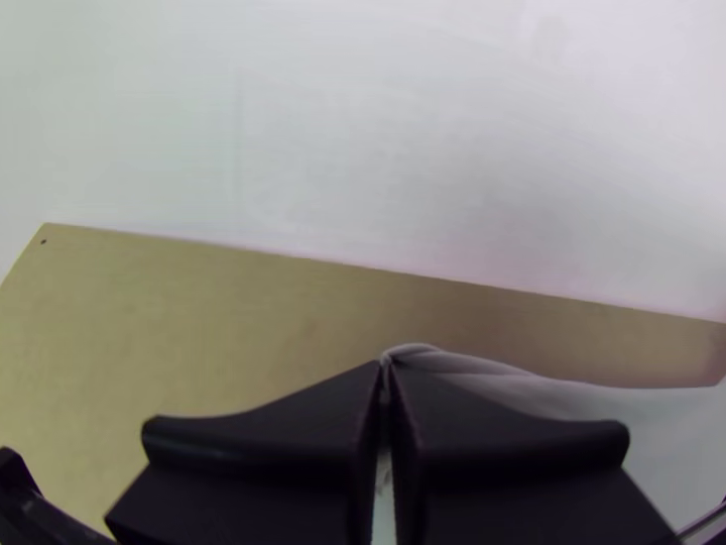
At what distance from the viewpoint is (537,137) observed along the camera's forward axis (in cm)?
21.6

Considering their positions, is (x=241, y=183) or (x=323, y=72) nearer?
(x=323, y=72)

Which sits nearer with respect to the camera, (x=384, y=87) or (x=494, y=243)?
(x=384, y=87)

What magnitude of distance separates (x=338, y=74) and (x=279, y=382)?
0.636 feet

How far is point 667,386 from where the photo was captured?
251 mm

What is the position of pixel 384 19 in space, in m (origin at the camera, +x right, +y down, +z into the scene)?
(0.010, -0.148, 0.164)

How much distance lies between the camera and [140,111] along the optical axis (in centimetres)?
19.2

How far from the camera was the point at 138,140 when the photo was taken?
208 millimetres

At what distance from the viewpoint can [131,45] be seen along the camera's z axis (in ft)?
0.512

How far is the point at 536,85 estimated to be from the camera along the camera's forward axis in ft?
0.618

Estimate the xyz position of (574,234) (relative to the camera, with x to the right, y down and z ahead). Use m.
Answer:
(0.195, -0.036, 0.280)

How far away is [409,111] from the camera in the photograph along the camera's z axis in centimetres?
20.8

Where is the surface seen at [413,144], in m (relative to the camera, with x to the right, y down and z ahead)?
(0.034, -0.087, 0.225)

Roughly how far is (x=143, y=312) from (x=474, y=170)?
10.32 inches

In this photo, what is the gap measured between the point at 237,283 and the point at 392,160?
14.4 centimetres

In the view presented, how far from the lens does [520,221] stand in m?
0.270

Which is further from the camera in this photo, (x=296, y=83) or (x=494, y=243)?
(x=494, y=243)

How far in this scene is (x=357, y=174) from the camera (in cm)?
24.1

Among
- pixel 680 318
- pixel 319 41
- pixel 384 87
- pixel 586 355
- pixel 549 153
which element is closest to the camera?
pixel 319 41

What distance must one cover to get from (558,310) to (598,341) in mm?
54

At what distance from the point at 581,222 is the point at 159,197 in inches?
14.32

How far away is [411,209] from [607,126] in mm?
174

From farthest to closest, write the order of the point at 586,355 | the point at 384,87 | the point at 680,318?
the point at 680,318 → the point at 586,355 → the point at 384,87
